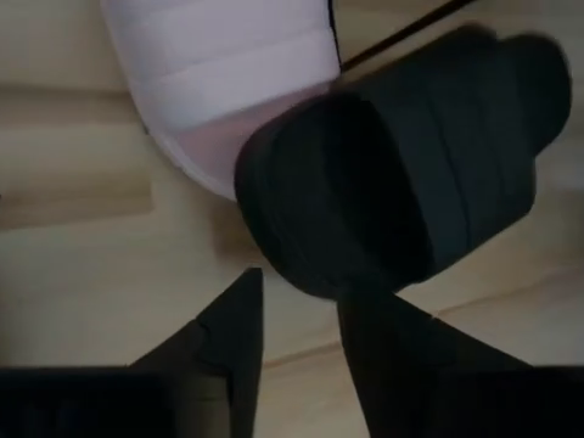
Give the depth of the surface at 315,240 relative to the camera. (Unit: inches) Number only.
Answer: 6.8
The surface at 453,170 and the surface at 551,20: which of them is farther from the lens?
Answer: surface at 551,20
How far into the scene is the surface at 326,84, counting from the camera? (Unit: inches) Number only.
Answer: 7.4
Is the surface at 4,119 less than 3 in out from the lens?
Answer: no
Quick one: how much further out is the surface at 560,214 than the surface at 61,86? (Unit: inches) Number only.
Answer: 7.0
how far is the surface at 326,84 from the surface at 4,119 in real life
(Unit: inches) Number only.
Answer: 6.0
